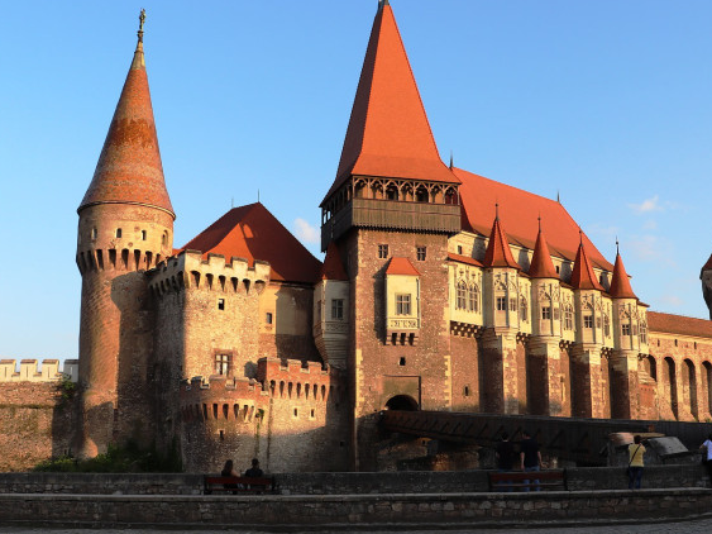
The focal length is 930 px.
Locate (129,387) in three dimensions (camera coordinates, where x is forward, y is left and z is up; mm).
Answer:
(41597, 9904, -5296)

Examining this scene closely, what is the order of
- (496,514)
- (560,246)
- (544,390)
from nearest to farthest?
(496,514) < (544,390) < (560,246)

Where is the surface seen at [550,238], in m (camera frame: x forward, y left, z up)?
(56.91, -11.98, 1.75)

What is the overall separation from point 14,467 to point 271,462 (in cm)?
1111

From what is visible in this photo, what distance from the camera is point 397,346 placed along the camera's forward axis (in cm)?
4287

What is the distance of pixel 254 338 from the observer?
42.8m

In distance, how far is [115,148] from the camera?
145ft

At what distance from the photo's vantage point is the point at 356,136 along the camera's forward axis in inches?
1883

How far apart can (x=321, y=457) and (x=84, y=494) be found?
74.3 ft

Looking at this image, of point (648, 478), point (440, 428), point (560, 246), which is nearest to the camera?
point (648, 478)

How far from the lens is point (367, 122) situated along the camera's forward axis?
47068 millimetres

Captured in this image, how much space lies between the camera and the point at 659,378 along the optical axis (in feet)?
195

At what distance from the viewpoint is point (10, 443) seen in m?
41.3

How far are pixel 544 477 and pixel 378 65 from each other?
117 feet

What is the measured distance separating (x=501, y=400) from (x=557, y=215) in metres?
19.2

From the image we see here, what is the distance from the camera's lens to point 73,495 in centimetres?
1722

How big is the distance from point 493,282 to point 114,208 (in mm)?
18807

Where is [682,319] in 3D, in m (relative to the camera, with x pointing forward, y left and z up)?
(63.40, -22.53, -3.63)

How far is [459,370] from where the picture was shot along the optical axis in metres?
45.0

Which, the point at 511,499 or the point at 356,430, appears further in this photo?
the point at 356,430

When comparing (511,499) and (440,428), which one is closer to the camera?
(511,499)

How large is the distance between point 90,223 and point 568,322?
25.5 metres

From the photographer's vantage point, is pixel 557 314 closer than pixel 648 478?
No
